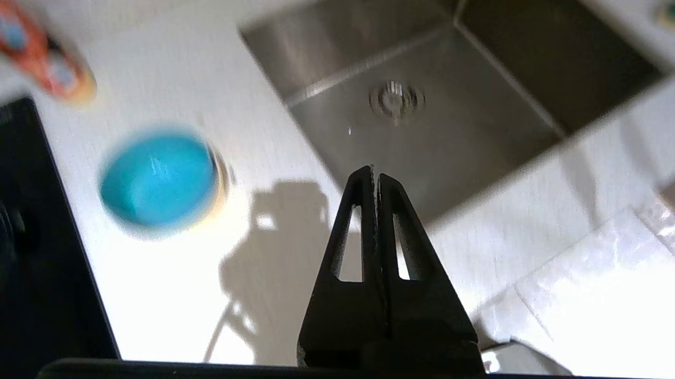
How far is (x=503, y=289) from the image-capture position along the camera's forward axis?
37.2 centimetres

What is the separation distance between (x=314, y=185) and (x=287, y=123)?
97mm

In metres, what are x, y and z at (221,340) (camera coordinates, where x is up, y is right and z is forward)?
(-0.154, -0.124, 0.362)

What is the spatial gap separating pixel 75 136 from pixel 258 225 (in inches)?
10.75

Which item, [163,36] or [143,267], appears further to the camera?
[163,36]

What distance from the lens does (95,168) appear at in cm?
42.4

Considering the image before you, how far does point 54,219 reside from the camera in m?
0.39

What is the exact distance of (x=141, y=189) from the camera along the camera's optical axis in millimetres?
382

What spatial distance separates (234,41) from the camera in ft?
1.65

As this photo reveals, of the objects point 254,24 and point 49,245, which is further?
point 254,24

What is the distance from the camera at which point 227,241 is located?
39.6 cm

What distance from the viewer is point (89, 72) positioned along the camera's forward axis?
44.5cm

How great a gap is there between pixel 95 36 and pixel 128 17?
0.05 m

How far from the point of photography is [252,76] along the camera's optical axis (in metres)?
0.48

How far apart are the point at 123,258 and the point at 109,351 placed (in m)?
0.10

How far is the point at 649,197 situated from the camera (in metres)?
0.42

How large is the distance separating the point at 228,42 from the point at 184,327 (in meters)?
0.40

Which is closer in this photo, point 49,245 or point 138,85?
point 49,245

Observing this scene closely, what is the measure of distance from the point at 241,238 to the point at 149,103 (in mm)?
234

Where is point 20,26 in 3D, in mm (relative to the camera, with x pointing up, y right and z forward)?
(172, -320, 343)

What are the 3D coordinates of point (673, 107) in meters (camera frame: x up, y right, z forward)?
(0.122, 0.462, 0.466)
